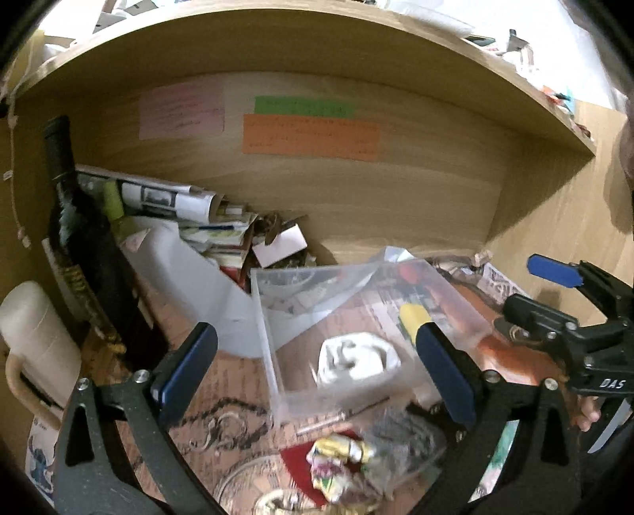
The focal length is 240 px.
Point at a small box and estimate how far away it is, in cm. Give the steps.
Location: (281, 246)
Edge pixels: (256, 258), (303, 235)
Span in the image = √((303 − 256)² + (258 − 235)²) = 52 px
Real span ≈ 7.1 cm
Distance from the camera = focal length × real span / span in the image = 240 × 7.1 / 52 = 32.8 cm
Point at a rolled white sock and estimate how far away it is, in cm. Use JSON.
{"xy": [355, 359], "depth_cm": 19.9}
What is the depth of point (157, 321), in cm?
23.4
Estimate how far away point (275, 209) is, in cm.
37.9
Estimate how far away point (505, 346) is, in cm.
27.7
